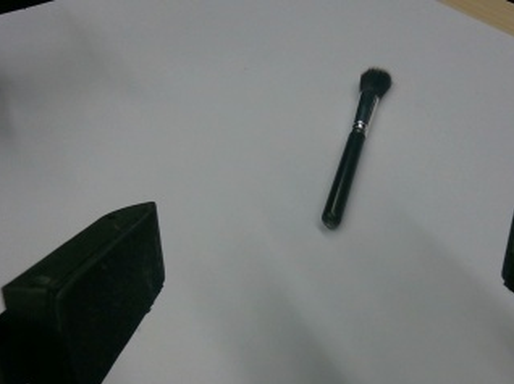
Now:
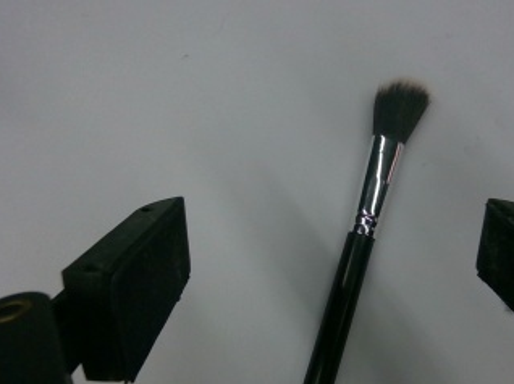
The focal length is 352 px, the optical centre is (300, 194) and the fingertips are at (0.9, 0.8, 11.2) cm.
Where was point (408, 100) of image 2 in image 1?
[379, 75]
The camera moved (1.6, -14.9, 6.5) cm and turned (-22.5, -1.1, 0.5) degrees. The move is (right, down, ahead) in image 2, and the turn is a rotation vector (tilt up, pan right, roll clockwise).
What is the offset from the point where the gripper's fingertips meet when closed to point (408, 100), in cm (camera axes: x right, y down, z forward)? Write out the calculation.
Same point in image 1: (379, 75)
Lens distortion: small
With the camera's turn undone = (379, 75) rotated by (22.5, 1.1, -0.5) degrees = (406, -116)
Parallax in y = -116 − 100 = -216 px
Pixels from centre = -116 − 194 = -310 px
Depth = (focal length × move down − pixels from centre × move ahead) / parallax = (352 × (-14.9) − (-310) × 6.5) / (-216) = (-5244.8 − (-2015)) / (-216) = -3229.8 / (-216) = 15.0 cm
Right of the camera = (x − centre x) × depth / focal length = (408 − 300) × 15.0 / 352 = 4.6 cm
Down from the camera = (y − centre y) × depth / focal length = (100 − 194) × 15.0 / 352 = -4.0 cm
Offset = (right, down, depth) − fingertips = (4.6, -4.0, 15.0) − (0.9, 0.8, 11.2) = (3.7, -4.8, 3.8) cm
Between the fingers? no
